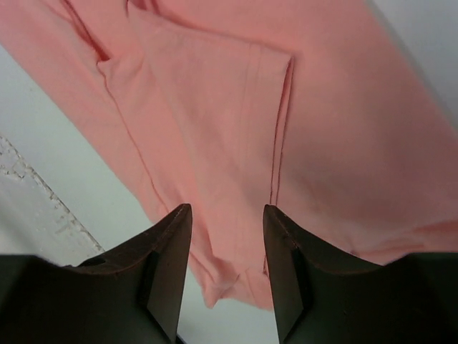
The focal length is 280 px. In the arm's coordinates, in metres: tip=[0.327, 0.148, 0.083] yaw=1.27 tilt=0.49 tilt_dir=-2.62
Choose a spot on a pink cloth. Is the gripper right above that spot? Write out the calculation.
Pink cloth: at (177, 87)
Where the gripper would land: (261, 156)
Offset right in the image ≈ -0.065 m
Offset up in the image ≈ 0.043 m
Image right, in the arm's axes = (cos(yaw), sin(yaw)) = (cos(1.27), sin(1.27)) = (0.296, 0.955)
Image up, in the arm's axes = (-sin(yaw), cos(yaw)) = (-0.955, 0.296)
Move = offset right × image right + offset up × image up = -0.065 × (0.296, 0.955) + 0.043 × (-0.955, 0.296) = (-0.060, -0.049) m
Target = tip + move = (0.327, 0.148) + (-0.060, -0.049) = (0.267, 0.099) m
Distance to move = √((-0.060)² + (-0.049)²) = 0.077 m
Lined up (within 0.02 m)? 0.077 ≥ 0.02, so no
